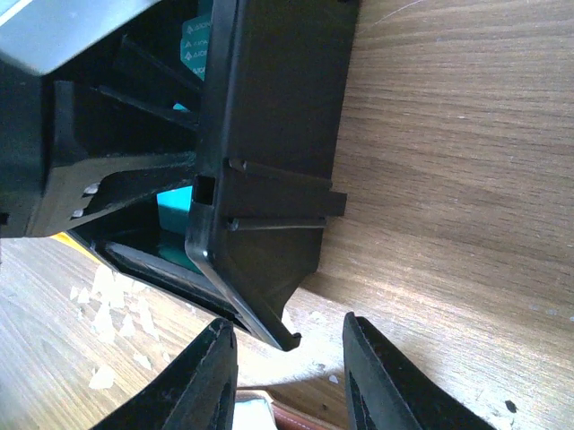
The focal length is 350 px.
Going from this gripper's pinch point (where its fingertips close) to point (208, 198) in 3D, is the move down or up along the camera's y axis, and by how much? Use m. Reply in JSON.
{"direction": "up", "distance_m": 0.037}

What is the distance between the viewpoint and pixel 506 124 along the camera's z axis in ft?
0.385

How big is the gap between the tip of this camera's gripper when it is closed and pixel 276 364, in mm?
83

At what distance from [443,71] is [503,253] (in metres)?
0.069

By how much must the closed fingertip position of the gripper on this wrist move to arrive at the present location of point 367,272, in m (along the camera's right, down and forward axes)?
(0.032, -0.010, 0.048)

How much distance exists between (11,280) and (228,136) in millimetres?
398

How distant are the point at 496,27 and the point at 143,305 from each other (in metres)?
0.235

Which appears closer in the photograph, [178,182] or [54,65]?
[54,65]

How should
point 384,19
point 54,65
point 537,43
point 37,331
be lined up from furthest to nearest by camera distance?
point 37,331 → point 384,19 → point 537,43 → point 54,65

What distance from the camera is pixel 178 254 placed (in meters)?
0.151

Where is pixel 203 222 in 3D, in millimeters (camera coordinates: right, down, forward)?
(-21, 1, 85)

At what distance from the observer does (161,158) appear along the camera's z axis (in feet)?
0.343

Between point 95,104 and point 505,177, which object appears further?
point 505,177

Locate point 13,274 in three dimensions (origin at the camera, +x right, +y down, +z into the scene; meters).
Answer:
(-0.283, 0.060, 0.357)

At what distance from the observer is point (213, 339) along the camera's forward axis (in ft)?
0.255

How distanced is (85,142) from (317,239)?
9.6 centimetres

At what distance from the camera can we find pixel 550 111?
0.363 feet

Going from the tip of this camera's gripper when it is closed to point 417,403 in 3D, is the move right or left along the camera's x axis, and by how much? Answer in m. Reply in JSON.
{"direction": "right", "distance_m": 0.020}

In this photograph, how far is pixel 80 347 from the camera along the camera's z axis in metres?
0.276

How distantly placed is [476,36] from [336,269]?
10.2 centimetres

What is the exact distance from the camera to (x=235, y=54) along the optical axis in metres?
0.082

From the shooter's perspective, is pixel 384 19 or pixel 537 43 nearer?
pixel 537 43

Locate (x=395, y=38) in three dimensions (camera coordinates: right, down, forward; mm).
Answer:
(43, -71, 139)

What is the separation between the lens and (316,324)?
15.7 centimetres

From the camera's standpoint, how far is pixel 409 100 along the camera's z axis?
0.445 feet

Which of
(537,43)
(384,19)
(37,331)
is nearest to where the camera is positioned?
(537,43)

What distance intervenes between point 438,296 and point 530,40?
0.092 metres
